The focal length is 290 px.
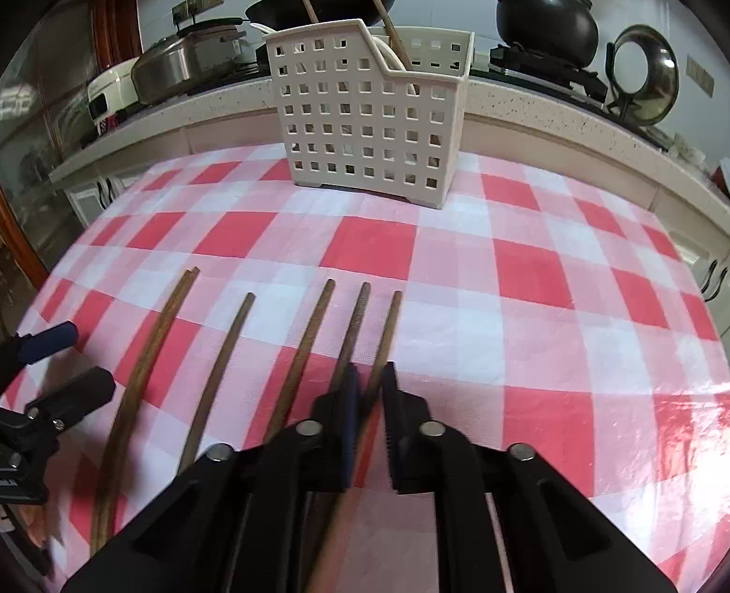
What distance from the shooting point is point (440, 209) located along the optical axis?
219 millimetres

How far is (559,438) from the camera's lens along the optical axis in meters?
0.103

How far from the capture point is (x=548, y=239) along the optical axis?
19.5 centimetres

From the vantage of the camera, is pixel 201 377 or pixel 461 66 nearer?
pixel 201 377

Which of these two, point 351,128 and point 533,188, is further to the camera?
point 533,188

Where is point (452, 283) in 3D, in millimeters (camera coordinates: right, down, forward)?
(52, -8, 168)

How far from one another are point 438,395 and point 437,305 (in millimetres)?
53

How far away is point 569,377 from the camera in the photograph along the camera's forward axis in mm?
122

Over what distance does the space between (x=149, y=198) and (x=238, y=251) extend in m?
0.233

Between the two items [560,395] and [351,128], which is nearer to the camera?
[560,395]

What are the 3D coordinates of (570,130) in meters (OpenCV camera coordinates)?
(0.224, -0.185, 0.218)

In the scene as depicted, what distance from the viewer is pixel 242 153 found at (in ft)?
1.101

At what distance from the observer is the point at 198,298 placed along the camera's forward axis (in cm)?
16.8

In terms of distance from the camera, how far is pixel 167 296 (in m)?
0.171

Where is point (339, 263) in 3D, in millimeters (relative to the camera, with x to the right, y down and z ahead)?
(-16, -21, 182)

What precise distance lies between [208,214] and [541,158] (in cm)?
36.9

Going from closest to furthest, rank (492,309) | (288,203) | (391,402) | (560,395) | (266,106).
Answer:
(391,402) < (560,395) < (492,309) < (288,203) < (266,106)

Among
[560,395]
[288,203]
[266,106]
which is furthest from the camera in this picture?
[266,106]

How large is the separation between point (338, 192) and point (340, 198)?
0.042ft

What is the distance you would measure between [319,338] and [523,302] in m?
0.121

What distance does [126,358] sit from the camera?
138mm

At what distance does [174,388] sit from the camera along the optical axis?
0.127 meters

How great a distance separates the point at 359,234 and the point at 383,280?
0.157 feet
